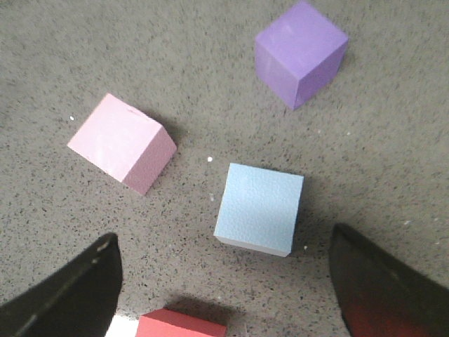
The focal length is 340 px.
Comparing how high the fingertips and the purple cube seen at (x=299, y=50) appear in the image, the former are lower.
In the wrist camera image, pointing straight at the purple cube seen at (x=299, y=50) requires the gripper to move up.
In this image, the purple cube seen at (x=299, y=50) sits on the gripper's right.
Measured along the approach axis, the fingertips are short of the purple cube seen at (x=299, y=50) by 224 millimeters.
